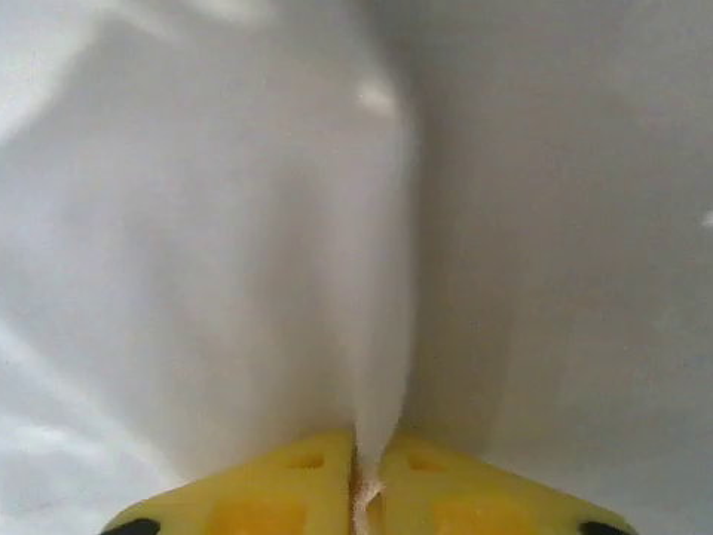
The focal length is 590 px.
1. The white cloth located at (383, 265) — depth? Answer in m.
0.080
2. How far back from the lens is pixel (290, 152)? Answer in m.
0.076
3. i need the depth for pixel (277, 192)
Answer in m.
0.079
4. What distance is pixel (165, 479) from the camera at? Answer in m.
0.113
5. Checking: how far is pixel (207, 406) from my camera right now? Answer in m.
0.101
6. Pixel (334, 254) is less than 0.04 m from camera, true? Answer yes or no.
No
